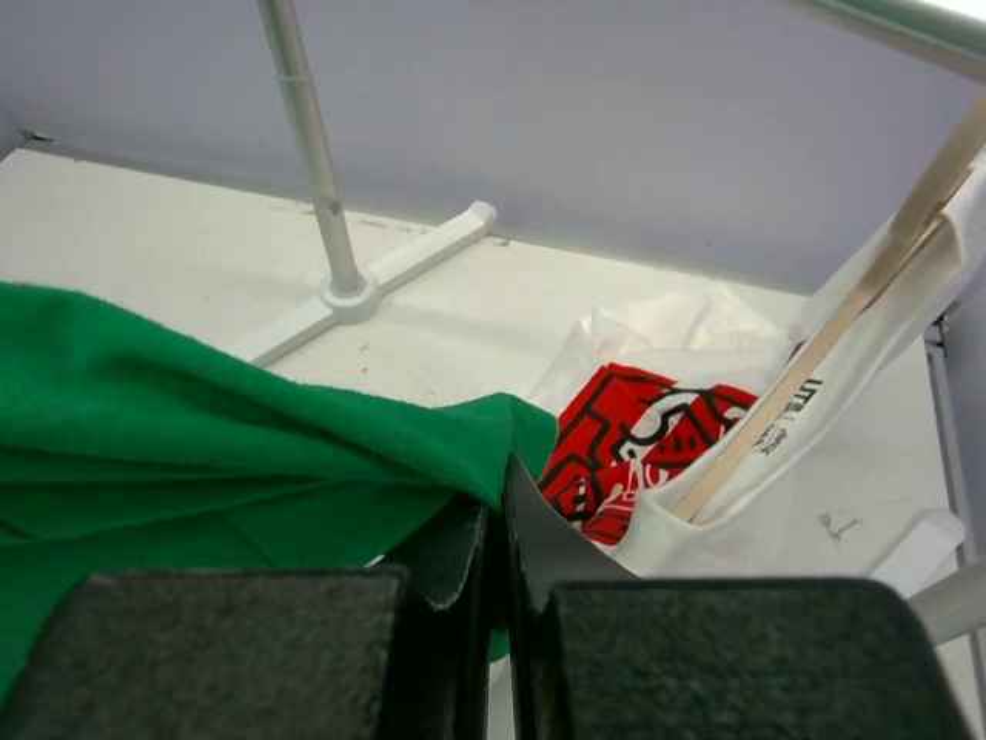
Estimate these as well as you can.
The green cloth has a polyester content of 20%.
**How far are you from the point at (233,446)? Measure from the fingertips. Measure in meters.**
0.060

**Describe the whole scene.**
A dark gripper is next to a bunched green cloth above a white surface with a pale wall behind it. A white plastic bag with a red printed design sits to the right, and light-coloured rods with white feet stand around the area.

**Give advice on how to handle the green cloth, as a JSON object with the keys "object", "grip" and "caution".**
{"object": "green cloth", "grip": "pinch a fold gently between the fingers", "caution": "lift slowly so it does not snag on the nearby rods"}

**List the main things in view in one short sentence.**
There is a green cloth, a white plastic bag with red printing, some pale rods with white feet, and a dark two-fingered gripper.

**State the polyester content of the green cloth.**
20% polyester

